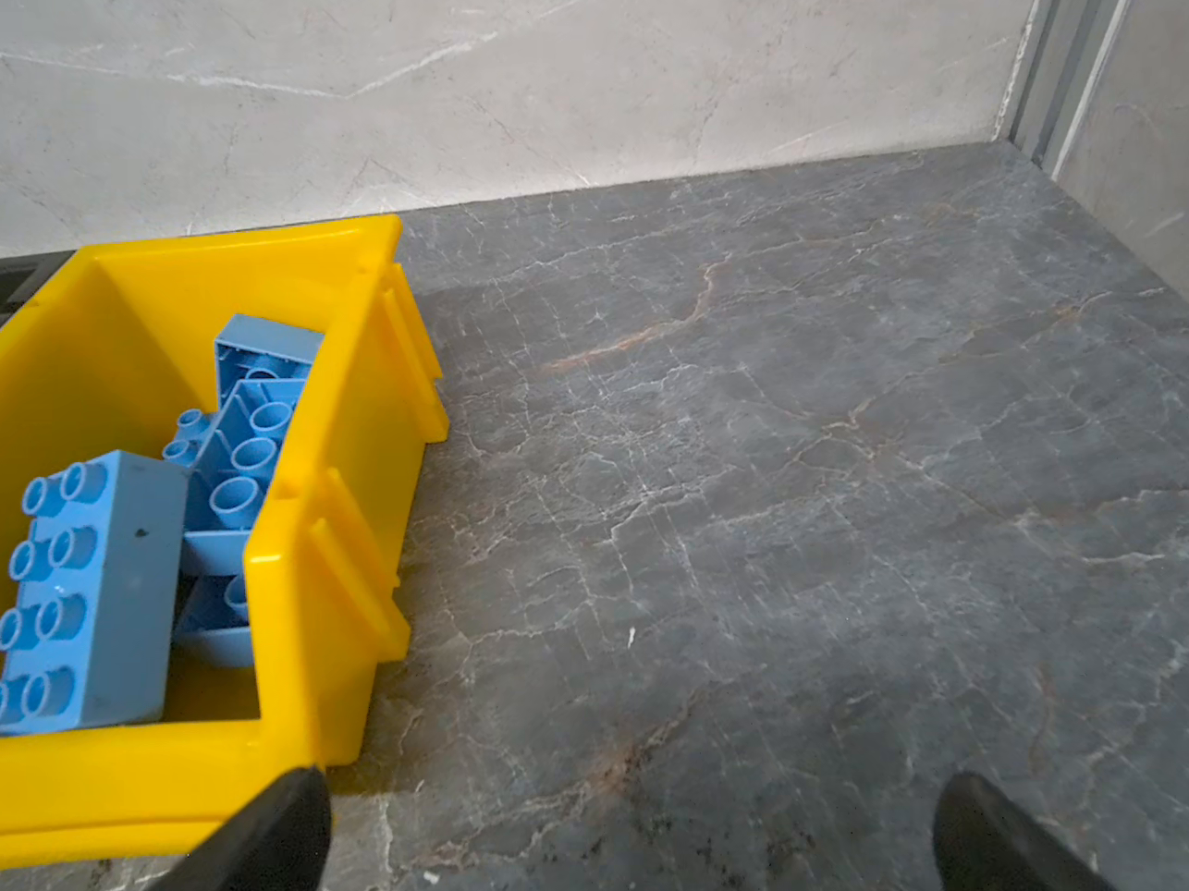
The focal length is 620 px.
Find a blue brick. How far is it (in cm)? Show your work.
Location: (84, 630)
Opposite edges: (18, 588), (173, 605)
Span in the image = √((173 − 18)² + (605 − 588)²) = 156 px
Actual span ≈ 3.9 cm
Depth = focal length × actual span ÷ span in the image = 620 × 3.9 ÷ 156 = 15.5 cm
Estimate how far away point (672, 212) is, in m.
0.371
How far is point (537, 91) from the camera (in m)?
0.398
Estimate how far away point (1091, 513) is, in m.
0.213
